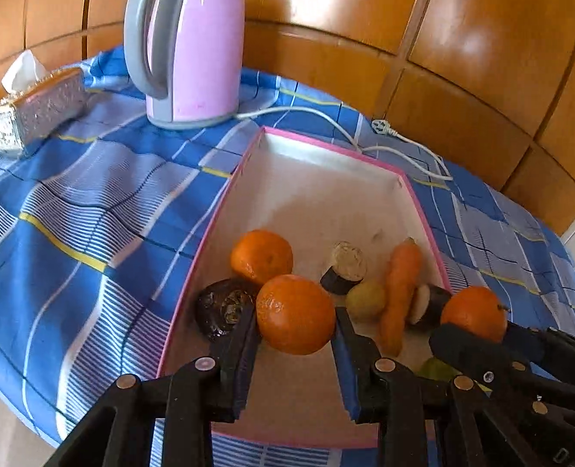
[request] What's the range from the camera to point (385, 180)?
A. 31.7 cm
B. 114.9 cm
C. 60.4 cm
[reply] A
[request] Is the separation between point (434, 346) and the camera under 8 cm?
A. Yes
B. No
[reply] B
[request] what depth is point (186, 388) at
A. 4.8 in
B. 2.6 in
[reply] B
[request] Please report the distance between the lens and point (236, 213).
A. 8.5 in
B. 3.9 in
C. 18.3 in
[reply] A
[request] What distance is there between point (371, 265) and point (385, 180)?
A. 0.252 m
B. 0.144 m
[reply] B
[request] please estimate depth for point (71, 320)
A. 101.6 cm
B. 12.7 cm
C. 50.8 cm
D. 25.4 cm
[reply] B
